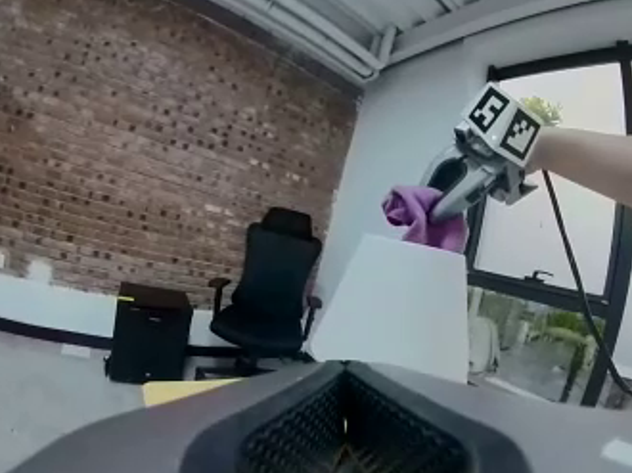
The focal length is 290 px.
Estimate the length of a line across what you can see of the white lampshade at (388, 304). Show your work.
Real size ≈ 16.8 cm
Opposite edges: (334, 296), (467, 316)
Apparent size = √((467 − 334)² + (316 − 296)²) = 134 px
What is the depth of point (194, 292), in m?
1.864
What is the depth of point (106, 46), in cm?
136.5
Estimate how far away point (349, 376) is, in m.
0.099
